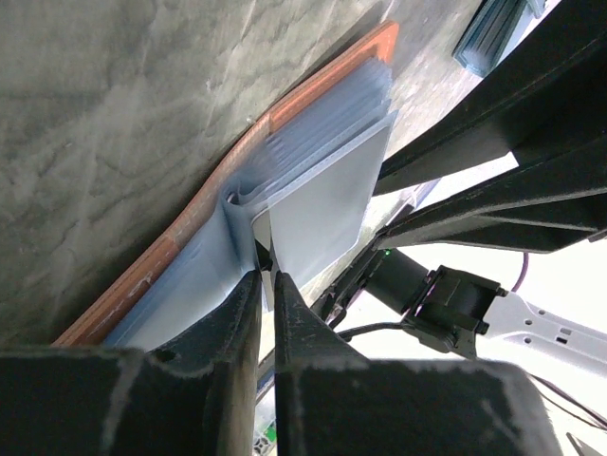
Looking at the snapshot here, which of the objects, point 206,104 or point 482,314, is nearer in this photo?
point 206,104

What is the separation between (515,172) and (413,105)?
13.0cm

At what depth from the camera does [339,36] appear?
12.5 centimetres

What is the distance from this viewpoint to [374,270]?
0.47 m

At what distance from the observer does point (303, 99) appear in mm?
122

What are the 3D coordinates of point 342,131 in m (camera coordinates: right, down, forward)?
(0.012, -0.029, 0.126)

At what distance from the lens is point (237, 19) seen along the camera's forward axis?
84mm

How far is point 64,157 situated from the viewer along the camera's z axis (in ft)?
0.22

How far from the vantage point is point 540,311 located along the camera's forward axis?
0.40 metres

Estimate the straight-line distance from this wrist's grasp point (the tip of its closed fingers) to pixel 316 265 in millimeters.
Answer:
30

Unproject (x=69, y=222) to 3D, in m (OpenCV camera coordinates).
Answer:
(-0.045, -0.001, 0.077)

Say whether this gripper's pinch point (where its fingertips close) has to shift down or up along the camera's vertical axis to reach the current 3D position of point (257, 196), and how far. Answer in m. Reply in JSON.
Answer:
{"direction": "up", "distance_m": 0.027}

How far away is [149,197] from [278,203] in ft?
0.13

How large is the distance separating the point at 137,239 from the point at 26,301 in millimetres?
27

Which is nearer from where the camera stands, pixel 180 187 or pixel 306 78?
pixel 180 187

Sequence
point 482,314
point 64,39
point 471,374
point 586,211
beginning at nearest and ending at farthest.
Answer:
point 471,374 < point 64,39 < point 586,211 < point 482,314

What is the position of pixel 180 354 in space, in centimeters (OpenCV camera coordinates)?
(-2.2, 2.3, 7.3)

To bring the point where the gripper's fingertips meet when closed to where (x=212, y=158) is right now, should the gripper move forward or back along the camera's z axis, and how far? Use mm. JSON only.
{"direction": "back", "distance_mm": 44}

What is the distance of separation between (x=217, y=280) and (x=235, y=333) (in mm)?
43

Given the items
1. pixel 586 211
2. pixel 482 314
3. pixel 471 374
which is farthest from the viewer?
pixel 482 314

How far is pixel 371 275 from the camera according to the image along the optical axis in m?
0.47

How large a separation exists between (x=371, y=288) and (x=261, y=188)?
38.3 centimetres

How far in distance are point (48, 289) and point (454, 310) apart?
0.41m

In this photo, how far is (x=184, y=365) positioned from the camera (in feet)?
0.22

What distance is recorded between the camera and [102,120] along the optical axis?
0.229 ft

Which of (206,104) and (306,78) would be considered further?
(306,78)

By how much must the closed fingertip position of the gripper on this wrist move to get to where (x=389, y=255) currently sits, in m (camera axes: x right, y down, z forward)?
(0.112, 0.013, 0.335)
